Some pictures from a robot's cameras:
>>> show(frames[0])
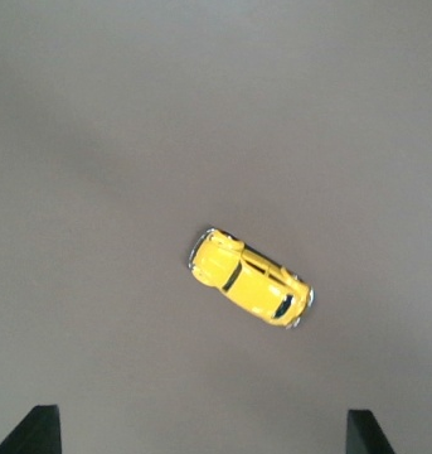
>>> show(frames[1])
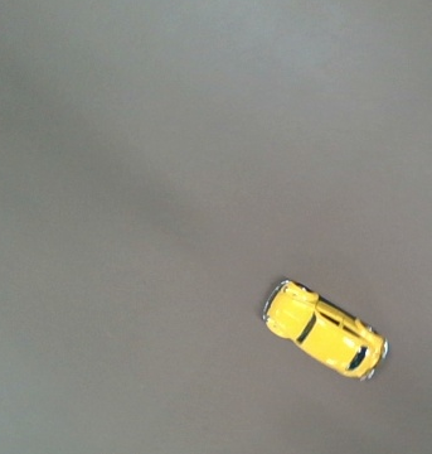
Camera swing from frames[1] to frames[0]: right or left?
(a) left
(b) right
(b)
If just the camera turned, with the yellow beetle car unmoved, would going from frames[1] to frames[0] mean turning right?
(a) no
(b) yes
(b)
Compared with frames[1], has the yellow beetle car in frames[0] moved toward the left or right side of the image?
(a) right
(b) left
(b)
